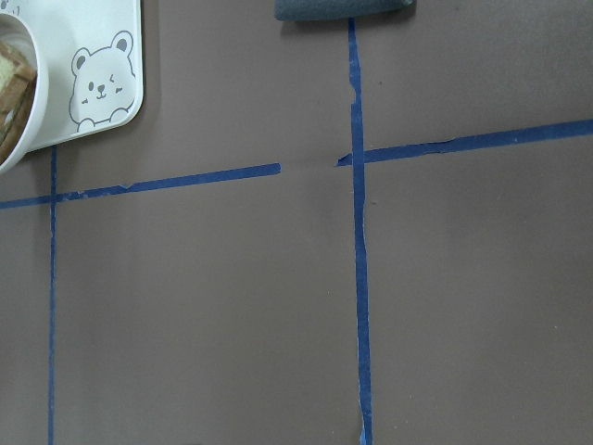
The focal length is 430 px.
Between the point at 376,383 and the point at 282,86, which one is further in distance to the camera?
the point at 282,86

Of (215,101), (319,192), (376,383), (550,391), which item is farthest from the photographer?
(215,101)

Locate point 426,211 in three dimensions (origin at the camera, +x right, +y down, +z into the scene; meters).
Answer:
(0.097, -0.007, 0.323)

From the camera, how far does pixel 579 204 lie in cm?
27.8

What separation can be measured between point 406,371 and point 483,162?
0.164 metres

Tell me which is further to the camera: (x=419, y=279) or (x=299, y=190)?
(x=299, y=190)

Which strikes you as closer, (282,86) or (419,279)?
(419,279)

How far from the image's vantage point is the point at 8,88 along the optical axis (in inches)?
18.38

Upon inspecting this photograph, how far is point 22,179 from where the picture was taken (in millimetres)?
564

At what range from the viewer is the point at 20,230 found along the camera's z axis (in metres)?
0.561

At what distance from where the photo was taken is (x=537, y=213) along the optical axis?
28.9 centimetres

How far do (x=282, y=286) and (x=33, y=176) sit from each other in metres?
0.389

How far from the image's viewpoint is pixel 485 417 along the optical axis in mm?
297

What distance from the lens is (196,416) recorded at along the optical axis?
16.23 inches

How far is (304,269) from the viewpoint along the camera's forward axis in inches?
14.47

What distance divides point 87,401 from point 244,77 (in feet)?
1.301

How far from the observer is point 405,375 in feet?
1.064

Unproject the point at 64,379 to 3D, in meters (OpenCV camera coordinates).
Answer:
(-0.275, 0.187, 0.504)

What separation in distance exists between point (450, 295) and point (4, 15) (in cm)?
55.3

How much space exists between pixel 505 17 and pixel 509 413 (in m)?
0.276

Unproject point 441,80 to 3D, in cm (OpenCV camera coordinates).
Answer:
(10.8, -10.6, 32.2)

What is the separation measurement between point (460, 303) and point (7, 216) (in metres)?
0.577

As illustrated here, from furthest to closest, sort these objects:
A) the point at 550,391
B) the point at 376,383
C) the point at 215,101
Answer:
the point at 215,101 > the point at 376,383 > the point at 550,391
